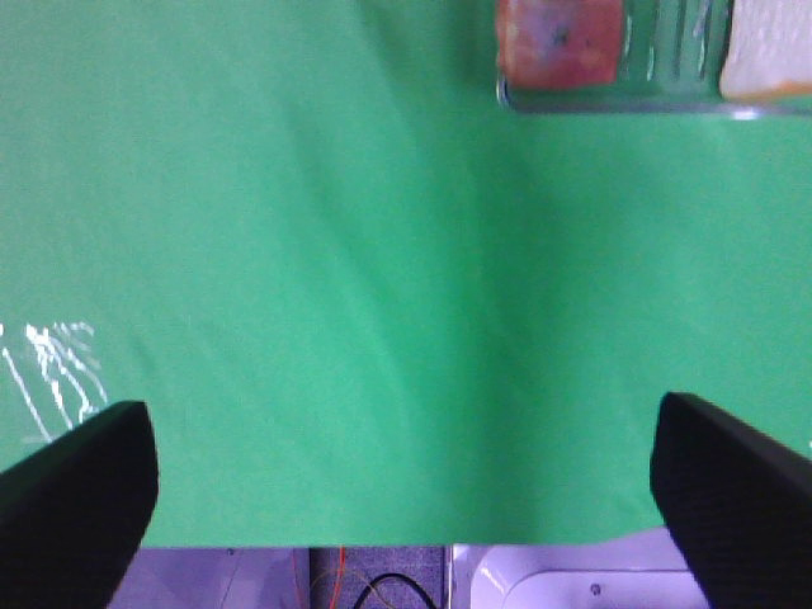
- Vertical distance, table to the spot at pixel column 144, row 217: 0.0 centimetres
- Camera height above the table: 29.0 centimetres
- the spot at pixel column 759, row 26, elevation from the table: 2.5 centimetres
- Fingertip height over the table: 18.0 centimetres
